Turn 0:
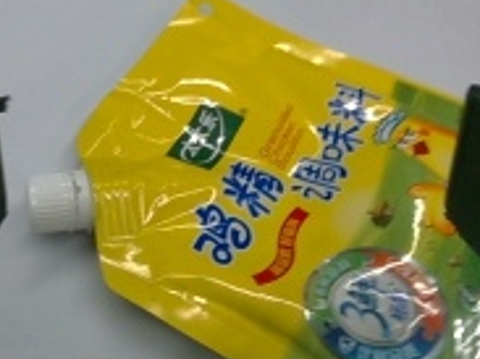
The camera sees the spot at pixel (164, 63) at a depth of 24.1 centimeters.
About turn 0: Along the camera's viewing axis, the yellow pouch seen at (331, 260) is 19.4 centimeters out.
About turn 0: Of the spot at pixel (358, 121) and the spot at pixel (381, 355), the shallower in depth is the spot at pixel (381, 355).
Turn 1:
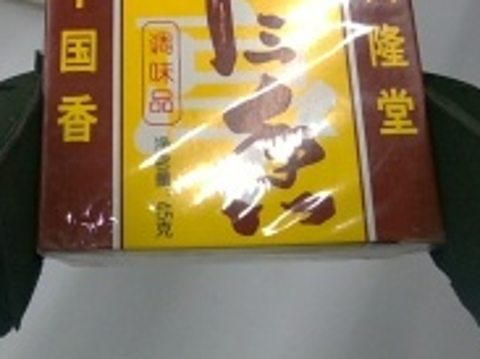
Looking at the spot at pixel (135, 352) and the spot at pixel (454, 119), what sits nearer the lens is the spot at pixel (454, 119).
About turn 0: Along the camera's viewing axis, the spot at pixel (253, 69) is 24.8 centimeters out.
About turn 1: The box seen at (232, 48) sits 8.0 centimeters from the camera.
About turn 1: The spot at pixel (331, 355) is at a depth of 18.7 centimeters.
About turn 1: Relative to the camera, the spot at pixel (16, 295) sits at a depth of 7.1 centimeters.
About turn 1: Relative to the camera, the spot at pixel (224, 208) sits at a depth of 7.6 centimeters.
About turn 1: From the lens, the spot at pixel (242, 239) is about 7.5 centimeters away.
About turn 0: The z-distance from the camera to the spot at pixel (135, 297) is 17.9 centimeters.
